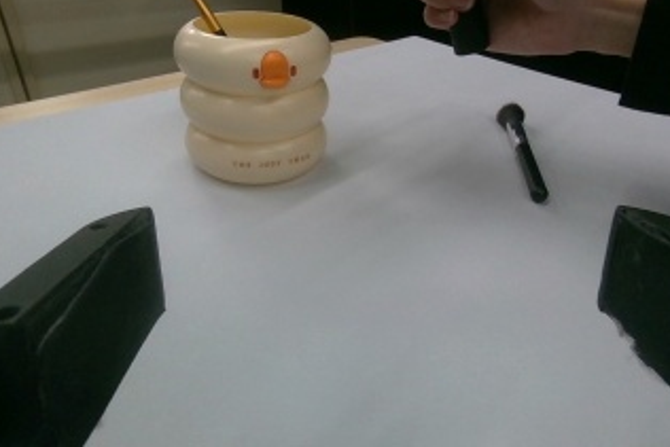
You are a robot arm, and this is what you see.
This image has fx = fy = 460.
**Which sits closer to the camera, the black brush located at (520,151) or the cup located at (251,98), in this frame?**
The cup is nearer.

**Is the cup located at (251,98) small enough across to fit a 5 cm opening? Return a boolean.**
False

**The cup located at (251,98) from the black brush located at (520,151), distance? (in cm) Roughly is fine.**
That's roughly 22 cm.

